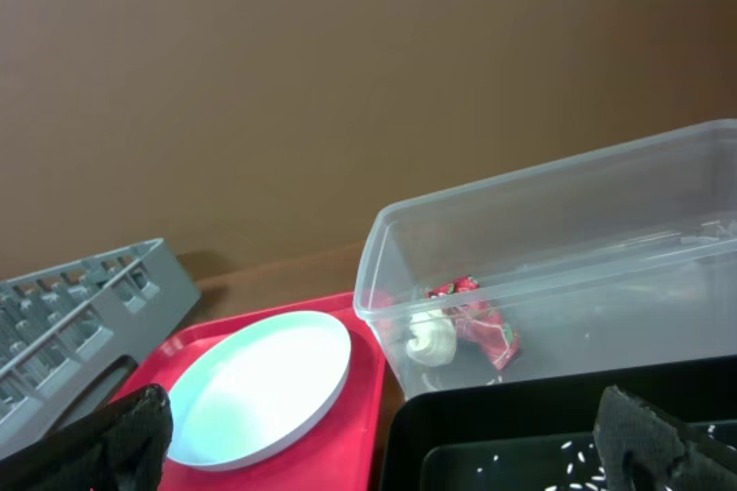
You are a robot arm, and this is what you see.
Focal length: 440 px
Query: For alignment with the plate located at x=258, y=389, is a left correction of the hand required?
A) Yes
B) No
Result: A
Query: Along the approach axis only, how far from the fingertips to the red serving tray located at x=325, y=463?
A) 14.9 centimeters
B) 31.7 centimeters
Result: A
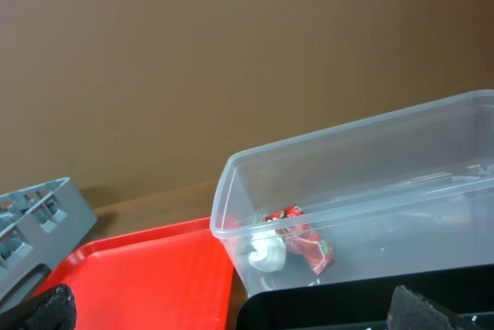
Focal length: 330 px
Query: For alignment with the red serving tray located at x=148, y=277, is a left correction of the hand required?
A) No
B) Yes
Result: B
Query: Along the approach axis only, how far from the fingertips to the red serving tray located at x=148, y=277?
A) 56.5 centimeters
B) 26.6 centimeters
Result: B
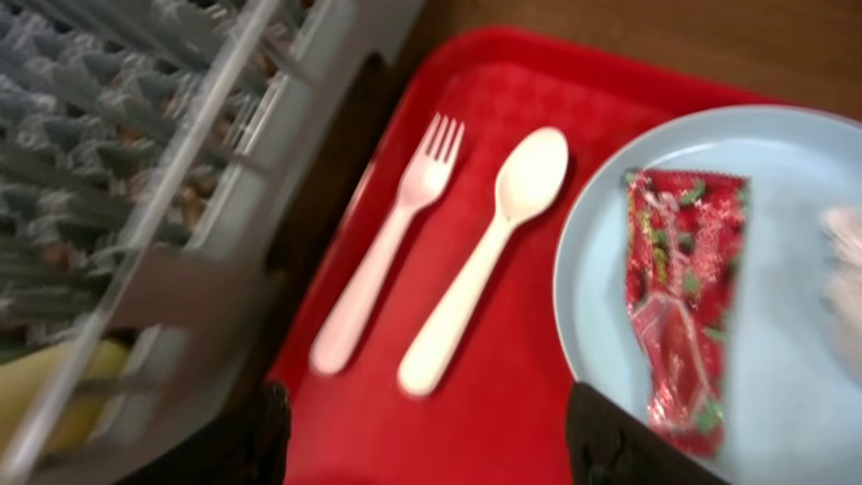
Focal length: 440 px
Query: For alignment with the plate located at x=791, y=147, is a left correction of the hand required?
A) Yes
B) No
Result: B
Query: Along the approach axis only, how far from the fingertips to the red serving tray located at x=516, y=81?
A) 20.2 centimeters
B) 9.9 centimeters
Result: A
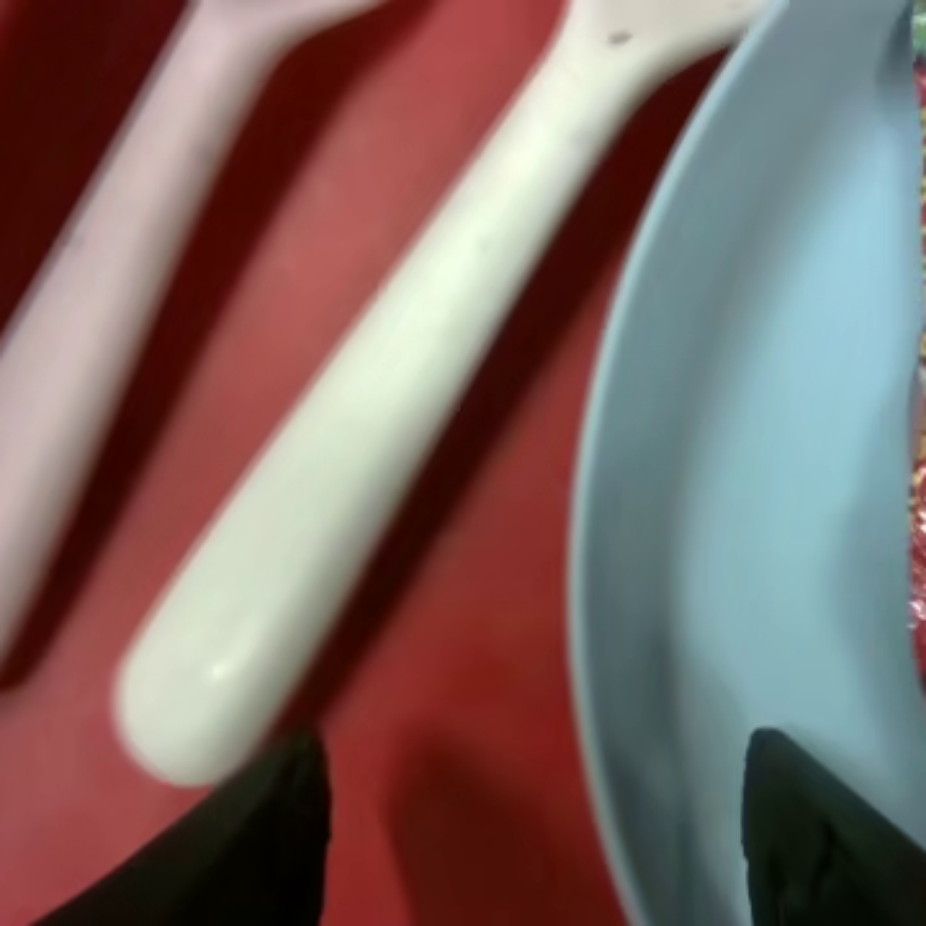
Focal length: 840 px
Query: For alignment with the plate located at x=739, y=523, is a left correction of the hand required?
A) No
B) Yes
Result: A
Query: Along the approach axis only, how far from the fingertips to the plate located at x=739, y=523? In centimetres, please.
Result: 1.5 centimeters
